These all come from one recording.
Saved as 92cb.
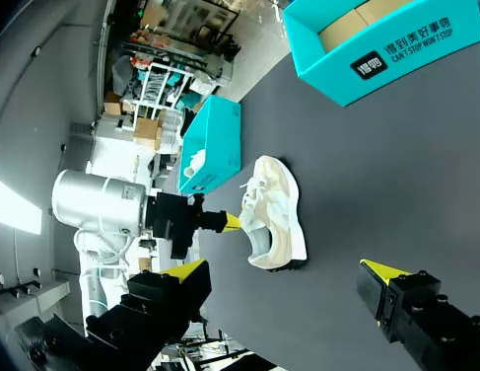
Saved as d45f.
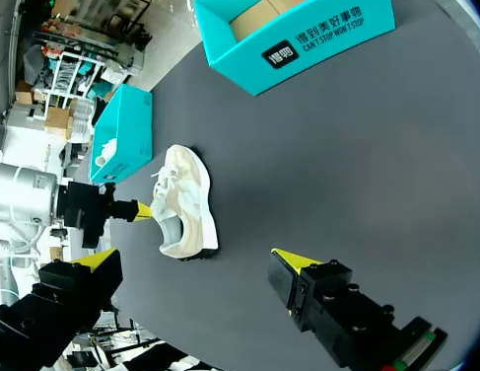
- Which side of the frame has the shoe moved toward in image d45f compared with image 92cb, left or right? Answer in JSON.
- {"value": "left"}
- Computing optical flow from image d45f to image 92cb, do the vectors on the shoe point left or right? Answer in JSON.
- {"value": "right"}
